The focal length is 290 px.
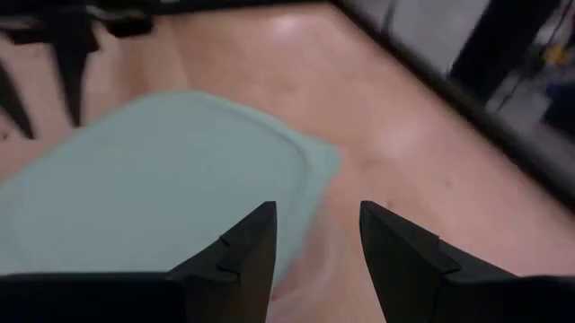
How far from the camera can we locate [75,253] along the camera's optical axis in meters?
0.15

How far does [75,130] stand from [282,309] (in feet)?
0.87

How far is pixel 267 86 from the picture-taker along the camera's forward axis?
0.36 metres

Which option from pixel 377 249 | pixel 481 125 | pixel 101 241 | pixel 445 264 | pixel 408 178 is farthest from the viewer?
pixel 481 125

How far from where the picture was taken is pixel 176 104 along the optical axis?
0.684ft

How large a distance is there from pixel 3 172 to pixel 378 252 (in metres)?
0.32

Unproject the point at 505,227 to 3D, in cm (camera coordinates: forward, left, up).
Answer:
(25.6, -19.2, -5.8)

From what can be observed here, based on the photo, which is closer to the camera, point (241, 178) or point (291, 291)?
point (241, 178)

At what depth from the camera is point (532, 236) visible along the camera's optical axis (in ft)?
0.83

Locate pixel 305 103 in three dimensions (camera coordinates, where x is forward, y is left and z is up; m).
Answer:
(0.346, -0.020, 0.070)

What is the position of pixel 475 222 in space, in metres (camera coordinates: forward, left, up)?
(0.257, -0.166, -0.054)

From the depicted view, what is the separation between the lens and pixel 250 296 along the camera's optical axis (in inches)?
2.64

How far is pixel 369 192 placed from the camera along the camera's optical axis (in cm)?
26.9

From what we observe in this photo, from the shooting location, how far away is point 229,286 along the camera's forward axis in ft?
0.17

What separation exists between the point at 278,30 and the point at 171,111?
1.054ft

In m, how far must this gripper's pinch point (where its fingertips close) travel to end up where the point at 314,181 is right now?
0.07

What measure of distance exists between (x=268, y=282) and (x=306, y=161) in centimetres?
10.4

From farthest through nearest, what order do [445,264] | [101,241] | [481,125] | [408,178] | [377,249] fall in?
[481,125] → [408,178] → [101,241] → [377,249] → [445,264]

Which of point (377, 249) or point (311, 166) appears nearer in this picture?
point (377, 249)

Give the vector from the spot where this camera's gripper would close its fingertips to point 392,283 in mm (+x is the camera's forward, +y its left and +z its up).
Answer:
(-30, -17, -14)

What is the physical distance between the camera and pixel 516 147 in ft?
1.01

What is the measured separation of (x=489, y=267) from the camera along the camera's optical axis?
0.198ft

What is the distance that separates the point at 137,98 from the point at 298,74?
0.652 feet

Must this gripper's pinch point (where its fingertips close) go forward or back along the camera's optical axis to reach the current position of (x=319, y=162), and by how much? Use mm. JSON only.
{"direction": "forward", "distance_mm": 77}

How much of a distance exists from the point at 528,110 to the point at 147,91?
2.15 meters

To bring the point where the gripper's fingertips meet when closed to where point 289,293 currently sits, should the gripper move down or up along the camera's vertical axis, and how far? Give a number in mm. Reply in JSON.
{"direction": "down", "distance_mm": 74}

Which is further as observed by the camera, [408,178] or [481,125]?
[481,125]
